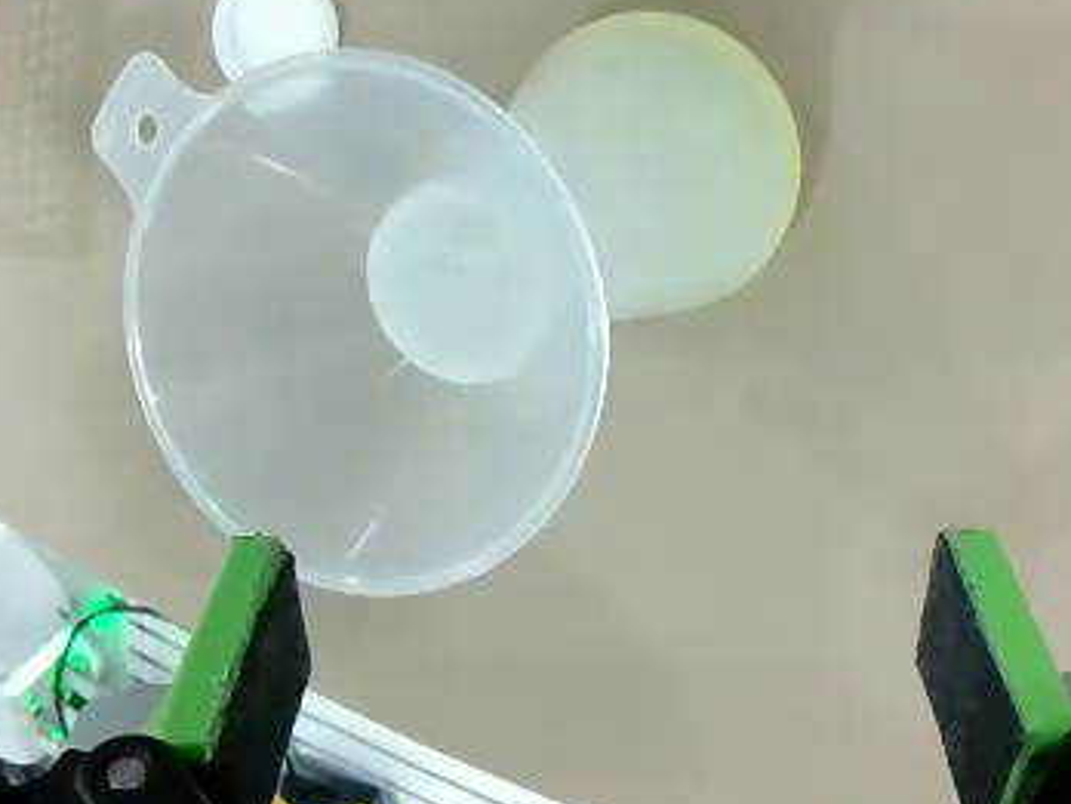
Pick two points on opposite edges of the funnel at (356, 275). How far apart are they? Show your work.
Physical size ≈ 9.7 cm
Endpoints: (310, 57), (423, 593)
Size in pixels = √((423 − 310)² + (593 − 57)²) = 548 px
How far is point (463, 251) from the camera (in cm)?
24.2
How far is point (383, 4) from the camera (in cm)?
41.3
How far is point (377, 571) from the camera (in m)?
0.198
